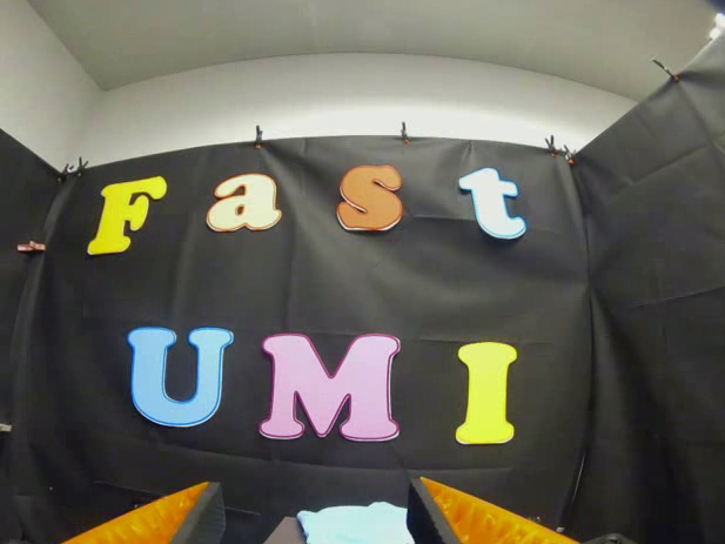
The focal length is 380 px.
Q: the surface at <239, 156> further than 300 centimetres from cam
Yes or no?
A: no
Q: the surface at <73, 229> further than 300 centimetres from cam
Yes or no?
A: no
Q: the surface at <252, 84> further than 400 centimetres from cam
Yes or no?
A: no
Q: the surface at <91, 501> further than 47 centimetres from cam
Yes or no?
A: yes
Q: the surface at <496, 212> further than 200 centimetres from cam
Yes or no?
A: no
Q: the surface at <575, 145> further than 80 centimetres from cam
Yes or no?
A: yes
